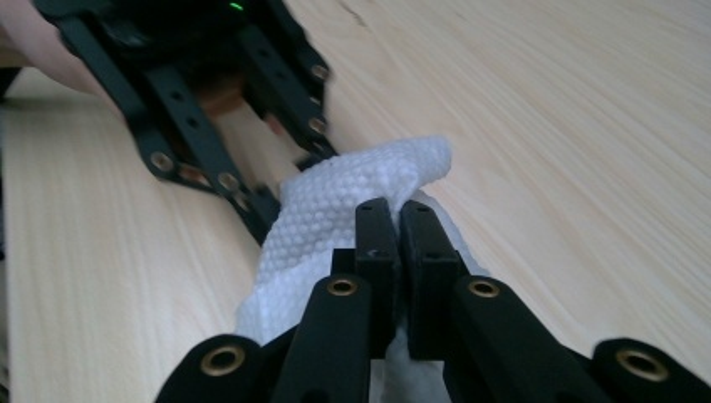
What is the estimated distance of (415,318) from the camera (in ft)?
0.24

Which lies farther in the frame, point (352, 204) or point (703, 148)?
point (703, 148)

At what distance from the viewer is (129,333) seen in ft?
0.53

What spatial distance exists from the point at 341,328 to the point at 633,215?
0.696 feet

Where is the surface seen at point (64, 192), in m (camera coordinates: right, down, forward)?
(-0.164, -0.005, 0.205)

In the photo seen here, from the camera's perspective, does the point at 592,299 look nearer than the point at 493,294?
No

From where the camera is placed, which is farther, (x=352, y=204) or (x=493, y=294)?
(x=352, y=204)

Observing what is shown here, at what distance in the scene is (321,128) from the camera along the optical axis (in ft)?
0.48

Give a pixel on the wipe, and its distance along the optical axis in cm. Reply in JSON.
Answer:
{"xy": [351, 197], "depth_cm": 9.8}

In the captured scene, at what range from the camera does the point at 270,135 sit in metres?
0.23

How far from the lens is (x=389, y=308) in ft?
0.24

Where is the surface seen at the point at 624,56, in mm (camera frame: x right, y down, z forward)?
(211, -114, 283)

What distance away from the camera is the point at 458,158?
8.75 inches

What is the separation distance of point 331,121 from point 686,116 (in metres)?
0.24

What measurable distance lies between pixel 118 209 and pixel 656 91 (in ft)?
1.19

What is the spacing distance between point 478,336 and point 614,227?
185mm

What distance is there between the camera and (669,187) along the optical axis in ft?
0.69

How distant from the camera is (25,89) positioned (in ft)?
0.83
